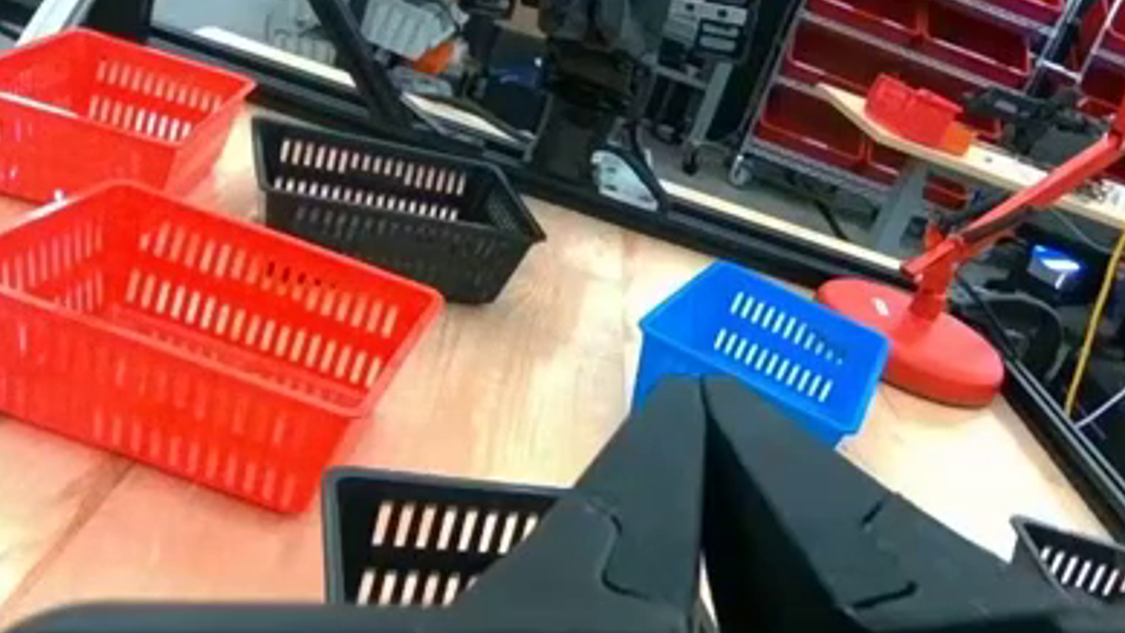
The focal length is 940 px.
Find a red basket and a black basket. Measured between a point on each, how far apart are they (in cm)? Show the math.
Red basket: pixel (198, 391), depth: about 30.6 cm
Black basket: pixel (397, 221), depth: about 48.4 cm
Gap in the image plane: about 6.8 cm
Depth gap = 48.4 - 30.6 = 17.8 cm
Distance = sqrt(gap in the image plane^2 + depth gap^2) = sqrt(6.8^2 + 17.8^2) = 19.1 cm
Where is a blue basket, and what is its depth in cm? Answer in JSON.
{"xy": [736, 328], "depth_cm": 57.6}
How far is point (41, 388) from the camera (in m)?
0.32
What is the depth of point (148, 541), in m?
0.30
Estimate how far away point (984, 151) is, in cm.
288.0
